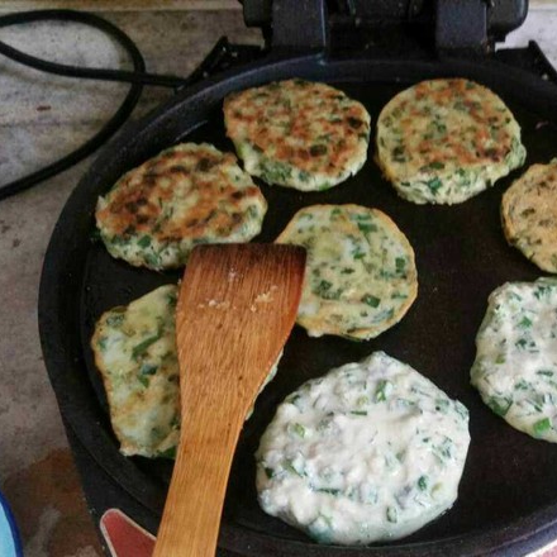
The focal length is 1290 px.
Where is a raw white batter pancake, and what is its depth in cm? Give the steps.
Pixel: (362, 453)
Edges: (258, 489), (469, 418)
Apparent span = sqrt((469 - 258)^2 + (489 - 418)^2) = 223 px
True span ≈ 9.8 cm
Distance from the camera = focal length * true span / apparent span = 1290 * 9.8 / 223 = 56.7 cm
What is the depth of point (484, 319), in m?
0.633
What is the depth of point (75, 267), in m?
0.639
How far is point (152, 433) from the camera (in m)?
0.583
